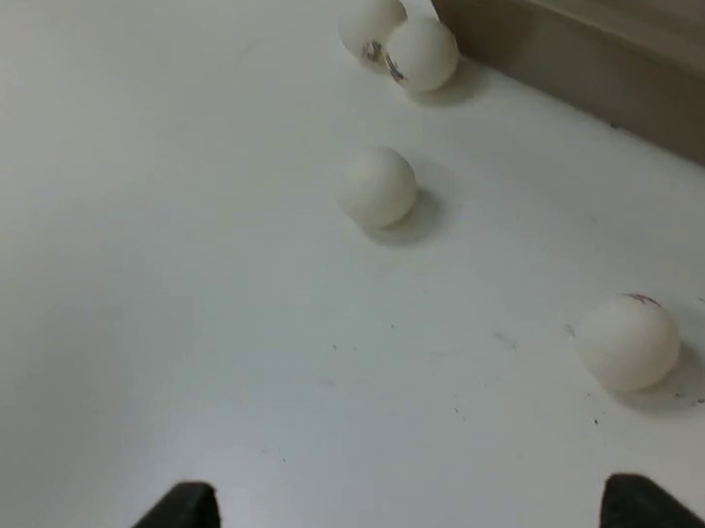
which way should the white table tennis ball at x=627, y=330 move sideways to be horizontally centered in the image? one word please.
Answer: left
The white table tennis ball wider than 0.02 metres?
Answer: Yes.
